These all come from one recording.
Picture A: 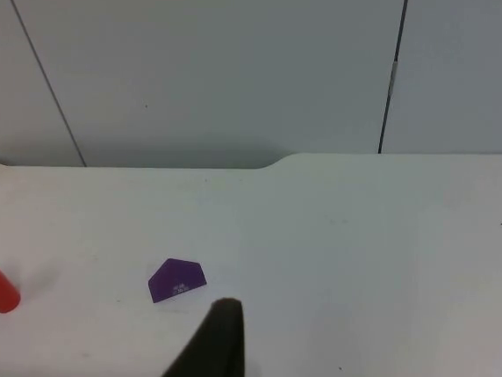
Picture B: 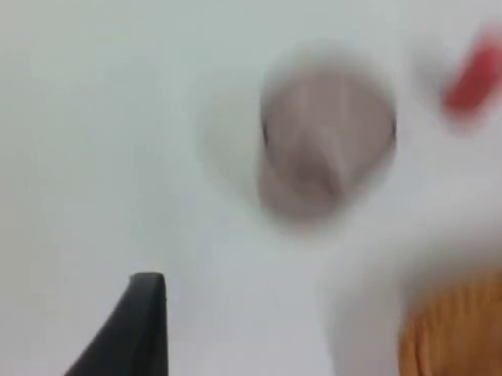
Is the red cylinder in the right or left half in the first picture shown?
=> left
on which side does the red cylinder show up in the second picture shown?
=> right
